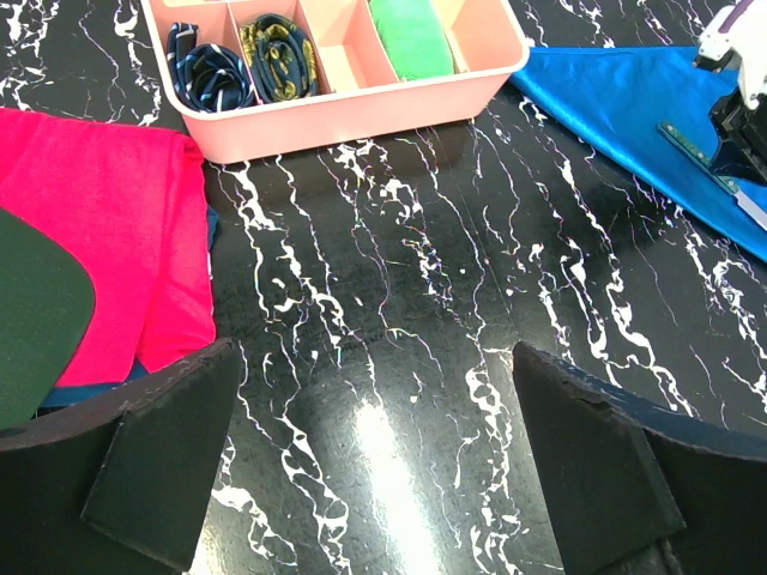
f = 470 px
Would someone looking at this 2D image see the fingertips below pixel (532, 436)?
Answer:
no
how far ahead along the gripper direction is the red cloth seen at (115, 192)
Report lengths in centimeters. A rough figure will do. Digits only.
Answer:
20
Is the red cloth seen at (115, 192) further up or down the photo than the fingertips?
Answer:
up
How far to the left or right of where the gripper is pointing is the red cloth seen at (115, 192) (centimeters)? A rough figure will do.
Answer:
20 to the left
